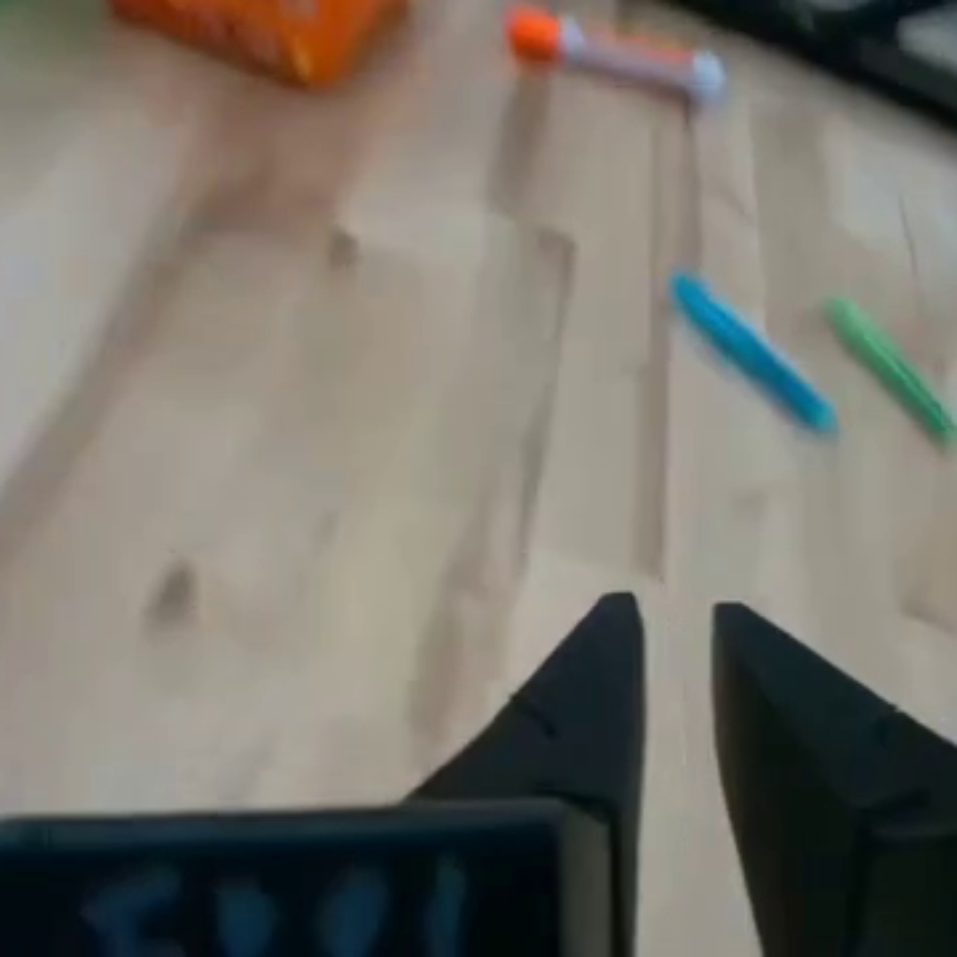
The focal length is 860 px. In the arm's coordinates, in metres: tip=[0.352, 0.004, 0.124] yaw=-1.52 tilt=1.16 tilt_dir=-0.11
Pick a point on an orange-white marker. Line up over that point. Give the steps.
Orange-white marker: pixel (591, 43)
Spot straight below the gripper: (469, 926)
Gap right in the image ≈ 0.001 m
Gap up in the image ≈ 0.405 m
Image right, in the arm's axes = (cos(yaw), sin(yaw)) = (cos(-1.52), sin(-1.52)) = (0.051, -0.999)
Image up, in the arm's axes = (-sin(yaw), cos(yaw)) = (0.999, 0.051)
Move = gap right × image right + gap up × image up = 0.001 × (0.051, -0.999) + 0.405 × (0.999, 0.051) = (0.405, 0.020) m
New position = tip + move = (0.352, 0.004) + (0.405, 0.020) = (0.757, 0.024) m
Distance to move = √(0.405² + 0.020²) = 0.405 m
Lined up already (within 0.02 m)? 0.405 ≥ 0.02, so no
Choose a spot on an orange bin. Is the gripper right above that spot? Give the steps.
Orange bin: pixel (301, 51)
Spot straight below the gripper: (469, 926)
Gap right in the image ≈ -0.114 m
Gap up in the image ≈ 0.290 m
Image right, in the arm's axes = (cos(yaw), sin(yaw)) = (cos(-1.52), sin(-1.52)) = (0.051, -0.999)
Image up, in the arm's axes = (-sin(yaw), cos(yaw)) = (0.999, 0.051)
Move = gap right × image right + gap up × image up = -0.114 × (0.051, -0.999) + 0.290 × (0.999, 0.051) = (0.284, 0.129) m
New position = tip + move = (0.352, 0.004) + (0.284, 0.129) = (0.636, 0.133) m
Distance to move = √(0.284² + 0.129²) = 0.312 m
Lined up (within 0.02 m)? 0.312 ≥ 0.02, so no
